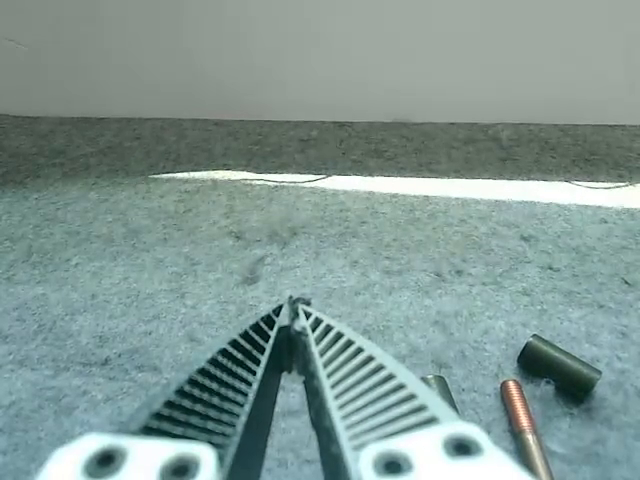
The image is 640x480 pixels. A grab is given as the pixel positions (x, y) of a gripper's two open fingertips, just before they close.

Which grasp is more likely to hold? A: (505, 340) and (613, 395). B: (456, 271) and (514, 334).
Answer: A

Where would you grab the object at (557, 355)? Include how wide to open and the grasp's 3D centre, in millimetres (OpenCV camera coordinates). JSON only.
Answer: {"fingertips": [[538, 397], [569, 350]], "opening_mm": 37, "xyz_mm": [118, 67, 228]}

